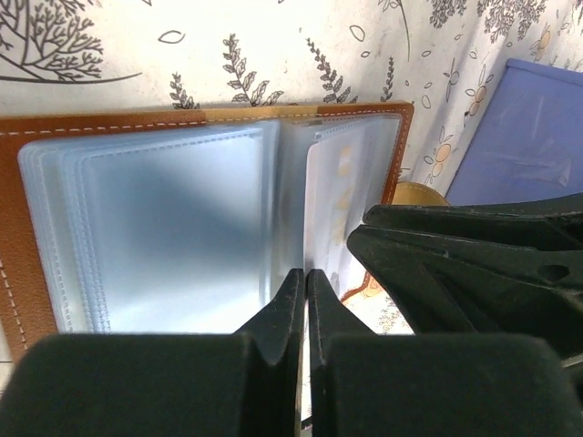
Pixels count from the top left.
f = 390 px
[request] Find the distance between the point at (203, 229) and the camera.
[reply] approx. 5.1 in
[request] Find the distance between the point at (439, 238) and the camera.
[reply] approx. 5.7 in
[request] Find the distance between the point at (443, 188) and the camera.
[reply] approx. 9.1 in
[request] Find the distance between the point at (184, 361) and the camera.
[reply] approx. 1.3 in
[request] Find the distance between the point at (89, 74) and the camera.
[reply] approx. 3.8 in
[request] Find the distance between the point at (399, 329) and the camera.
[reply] approx. 11.6 in
